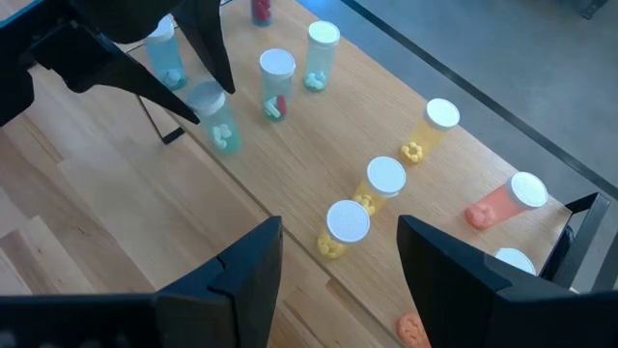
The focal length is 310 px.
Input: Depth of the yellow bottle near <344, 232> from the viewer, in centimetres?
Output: 18
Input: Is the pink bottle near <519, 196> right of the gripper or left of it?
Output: right
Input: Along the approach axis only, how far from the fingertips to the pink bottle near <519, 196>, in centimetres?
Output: 10
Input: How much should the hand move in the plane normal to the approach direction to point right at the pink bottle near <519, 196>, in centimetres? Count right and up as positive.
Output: [13, -3]
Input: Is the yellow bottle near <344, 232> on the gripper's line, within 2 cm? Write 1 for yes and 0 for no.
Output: 0
